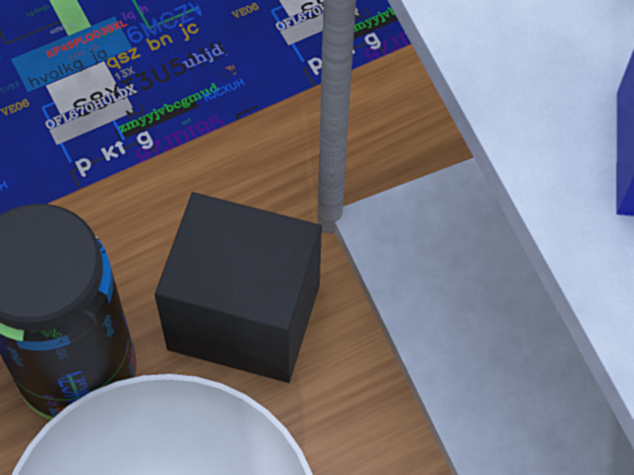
Tell me how far it is between the jar @ (58, 309) and the box @ (240, 286). [cm] Leave out the unit. Answer: 12
depth from camera for pixel (387, 286)
[cm] Leave out the unit. Answer: 83
Pixel (465, 366) closer than the jar @ (58, 309)? Write 1 for yes and 0 for no. Answer: 0
what depth is pixel (225, 291) at
[cm] Leave out the unit. Answer: 75
What distance separates the box @ (240, 286) from the camera in cm? Leave out the unit. Answer: 75
What is the distance between the camera and pixel (372, 13) in cm? Leave out the unit. Answer: 167
How far would I have to move to get from pixel (387, 286) to pixel (240, 264) in a straight line in cm? Leave out the unit. Answer: 11
Can you tell how far pixel (218, 179) is from the camera in cm? Leave out the unit. Answer: 87
